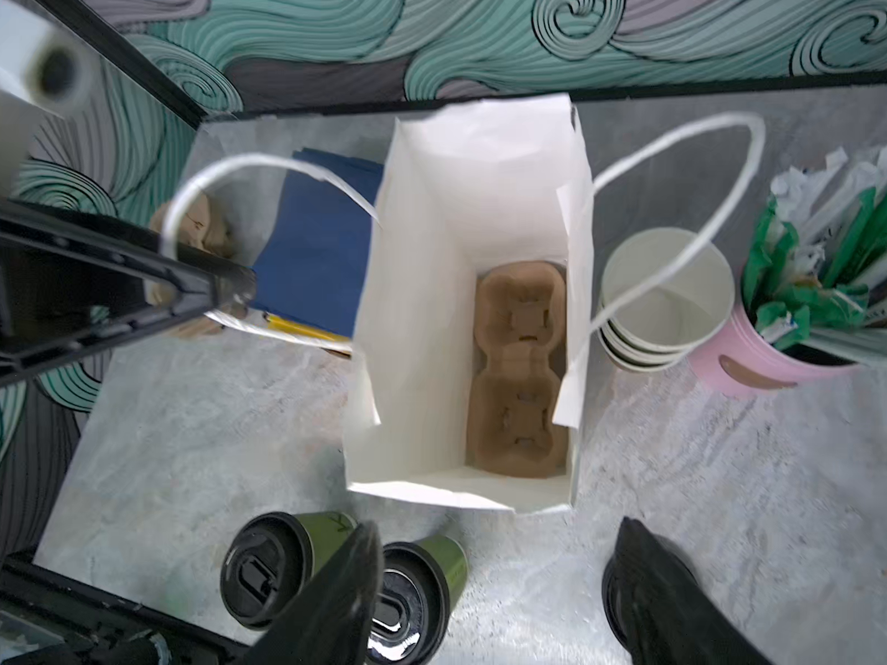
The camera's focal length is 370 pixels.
Quick one, camera's view: which side of the black lid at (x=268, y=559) is closer to the gripper, right or left?
[A] left [B] right
B
When the gripper slides sideways to push the black lid, which side of the gripper leads, left or right, from the camera's view?
[A] right [B] left
B
If a sensor reports each object's distance from the lens in meters, which reading would be lower, the black lid or the brown cup carrier?
[A] the black lid [B] the brown cup carrier
A
Assuming the black lid and the brown cup carrier were identical in real size, which would cover fewer pixels, the black lid or the brown cup carrier?
[A] the brown cup carrier [B] the black lid
A
